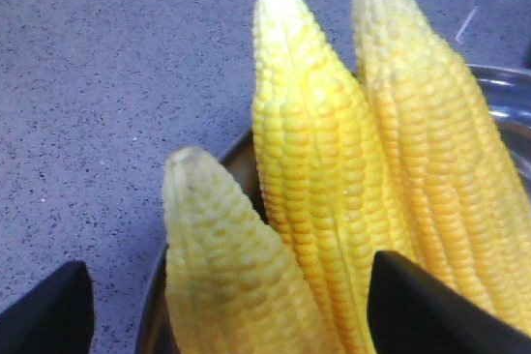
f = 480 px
(1) Tell me how to nudge the arm so it's aiming right at the corn near (256, 342). Reply in plain English.
Solution: The move is 0.3 inches to the right and 0.7 inches down.
